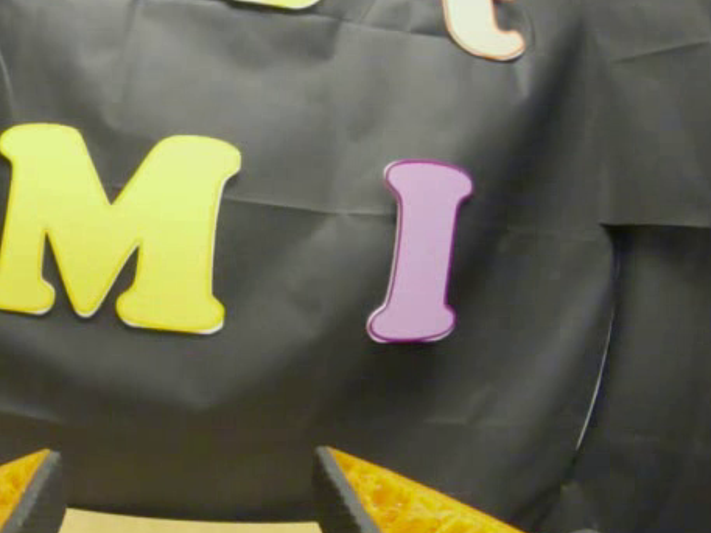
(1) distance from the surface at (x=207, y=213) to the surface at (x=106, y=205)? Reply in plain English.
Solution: The straight-line distance between the surface at (x=207, y=213) and the surface at (x=106, y=205) is 14.1 centimetres.
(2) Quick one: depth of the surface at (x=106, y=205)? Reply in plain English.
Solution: The picture puts the surface at (x=106, y=205) at a depth of 60.2 centimetres.
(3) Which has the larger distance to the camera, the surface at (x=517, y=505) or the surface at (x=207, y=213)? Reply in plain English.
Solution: Of the surface at (x=517, y=505) and the surface at (x=207, y=213), the one sitting further away is the surface at (x=517, y=505).
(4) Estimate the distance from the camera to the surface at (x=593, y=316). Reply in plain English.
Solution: The surface at (x=593, y=316) sits 89.8 centimetres from the camera.
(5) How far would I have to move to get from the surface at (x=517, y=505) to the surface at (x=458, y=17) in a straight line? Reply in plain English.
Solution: The straight-line distance between the surface at (x=517, y=505) and the surface at (x=458, y=17) is 106.3 centimetres.
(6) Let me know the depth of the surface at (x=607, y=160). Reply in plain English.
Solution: As far as I can tell, the surface at (x=607, y=160) is 94.2 centimetres from the camera.
